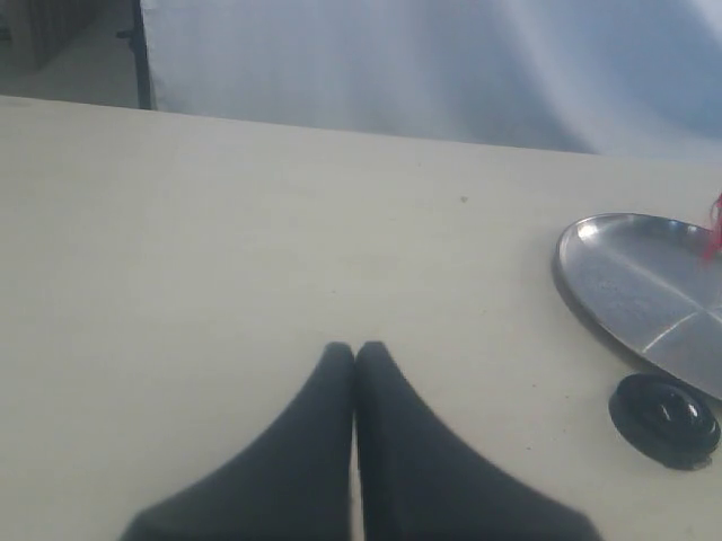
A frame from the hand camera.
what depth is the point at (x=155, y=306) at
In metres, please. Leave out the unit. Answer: 0.383
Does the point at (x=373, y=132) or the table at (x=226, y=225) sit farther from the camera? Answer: point at (x=373, y=132)
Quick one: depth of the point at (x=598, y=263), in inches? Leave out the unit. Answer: 19.7
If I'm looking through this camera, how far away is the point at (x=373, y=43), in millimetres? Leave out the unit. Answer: 775
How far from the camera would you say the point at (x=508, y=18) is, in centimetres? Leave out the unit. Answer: 76.9
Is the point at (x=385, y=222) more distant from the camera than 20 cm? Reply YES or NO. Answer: YES.
